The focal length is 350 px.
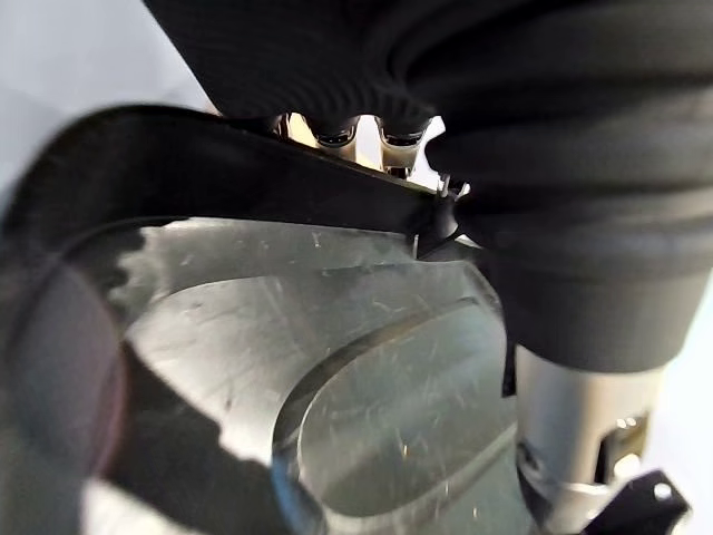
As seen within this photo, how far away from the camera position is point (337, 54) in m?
0.06

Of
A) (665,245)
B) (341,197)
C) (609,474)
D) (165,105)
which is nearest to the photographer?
(665,245)

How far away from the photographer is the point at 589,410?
0.220 feet

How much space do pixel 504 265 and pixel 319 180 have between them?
0.09m

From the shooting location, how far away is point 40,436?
115mm

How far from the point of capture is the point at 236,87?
7.9cm

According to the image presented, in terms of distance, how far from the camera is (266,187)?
137mm

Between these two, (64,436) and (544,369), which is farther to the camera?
(64,436)

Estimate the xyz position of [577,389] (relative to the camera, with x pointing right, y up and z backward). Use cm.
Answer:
(4.0, -1.9, -6.6)

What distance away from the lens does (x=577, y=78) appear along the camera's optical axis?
0.04m

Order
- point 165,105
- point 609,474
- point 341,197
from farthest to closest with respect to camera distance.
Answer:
point 341,197
point 165,105
point 609,474

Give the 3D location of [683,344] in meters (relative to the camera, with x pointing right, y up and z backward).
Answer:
(0.056, -0.010, -0.061)

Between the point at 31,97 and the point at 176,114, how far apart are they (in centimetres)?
11.3

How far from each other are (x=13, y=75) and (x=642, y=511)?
12.33 inches

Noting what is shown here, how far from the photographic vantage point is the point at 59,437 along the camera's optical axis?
0.12 meters

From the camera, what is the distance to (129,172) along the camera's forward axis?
12.1 centimetres

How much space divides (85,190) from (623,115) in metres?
0.15

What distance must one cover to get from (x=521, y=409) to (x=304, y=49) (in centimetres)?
8.6

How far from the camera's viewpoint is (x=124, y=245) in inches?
5.32

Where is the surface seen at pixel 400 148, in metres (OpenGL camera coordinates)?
(0.015, 0.055, -0.139)

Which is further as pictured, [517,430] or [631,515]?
[631,515]

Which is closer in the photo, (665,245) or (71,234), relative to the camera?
(665,245)

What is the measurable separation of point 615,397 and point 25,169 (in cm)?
18.4
